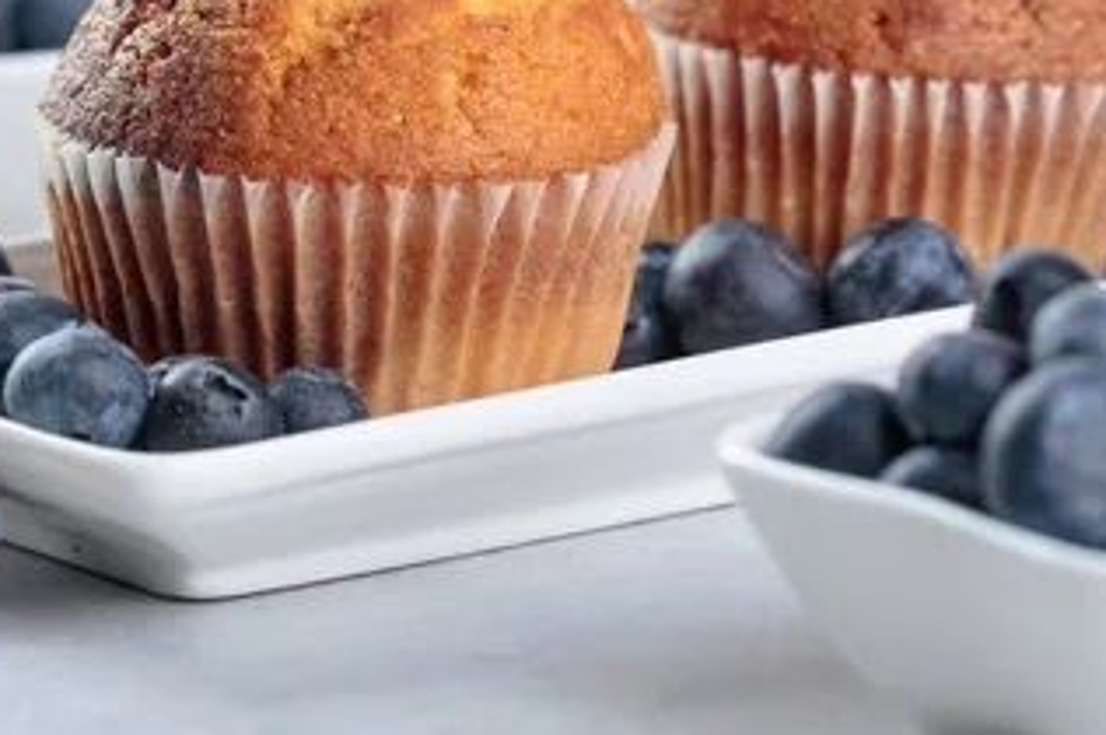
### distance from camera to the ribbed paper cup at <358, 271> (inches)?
Depth: 23.9 inches.

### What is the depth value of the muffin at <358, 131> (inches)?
Its depth is about 23.7 inches.

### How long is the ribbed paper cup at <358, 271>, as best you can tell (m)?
close to 0.066 meters

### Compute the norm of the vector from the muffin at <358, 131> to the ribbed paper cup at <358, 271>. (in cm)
Roughly 1.6 centimeters in a straight line.

